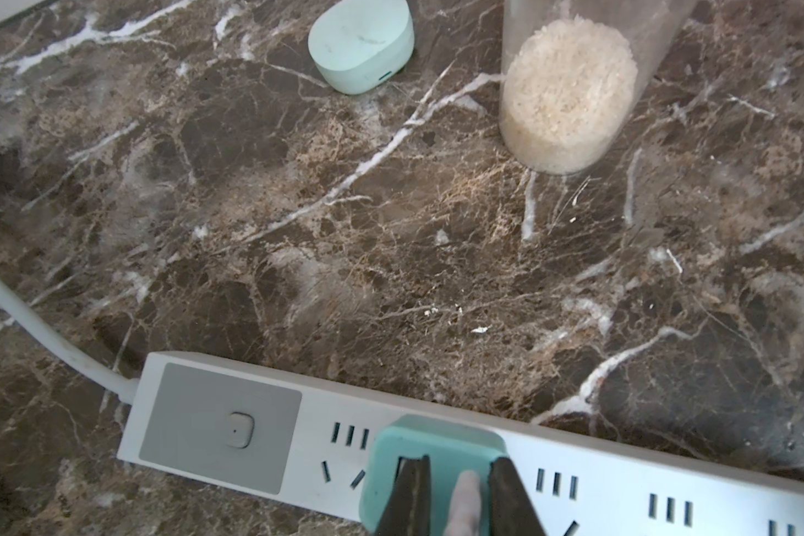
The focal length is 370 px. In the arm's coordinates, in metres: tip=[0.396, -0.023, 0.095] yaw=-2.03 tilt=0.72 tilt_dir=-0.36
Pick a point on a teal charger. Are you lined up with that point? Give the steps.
Teal charger: at (460, 447)
Going straight down, the gripper lands at: (458, 475)
Error right in the image ≈ 0.000 m
Error up in the image ≈ 0.006 m
Image right, in the arm's axes = (cos(yaw), sin(yaw)) = (cos(-2.03), sin(-2.03)) = (-0.443, -0.896)
Image up, in the arm's axes = (-sin(yaw), cos(yaw)) = (0.896, -0.443)
Move = error right × image right + error up × image up = 0.000 × (-0.443, -0.896) + 0.006 × (0.896, -0.443) = (0.005, -0.003) m
Goal = tip + move = (0.396, -0.023) + (0.005, -0.003) = (0.401, -0.026) m
Length of the move = √(0.005² + (-0.003)²) = 0.006 m
Lined up (within 0.02 m)? 0.006 < 0.02, so yes
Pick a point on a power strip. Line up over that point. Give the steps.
Power strip: at (666, 525)
Going straight down, the gripper lands at: (458, 475)
Error right in the image ≈ 0.072 m
Error up in the image ≈ -0.028 m
Image right, in the arm's axes = (cos(yaw), sin(yaw)) = (cos(-2.03), sin(-2.03)) = (-0.443, -0.896)
Image up, in the arm's axes = (-sin(yaw), cos(yaw)) = (0.896, -0.443)
Move = error right × image right + error up × image up = 0.072 × (-0.443, -0.896) + (-0.028) × (0.896, -0.443) = (-0.057, -0.052) m
Goal = tip + move = (0.396, -0.023) + (-0.057, -0.052) = (0.339, -0.075) m
Length of the move = √((-0.057)² + (-0.052)²) = 0.077 m
Lined up already (within 0.02 m)? 0.077 ≥ 0.02, so no
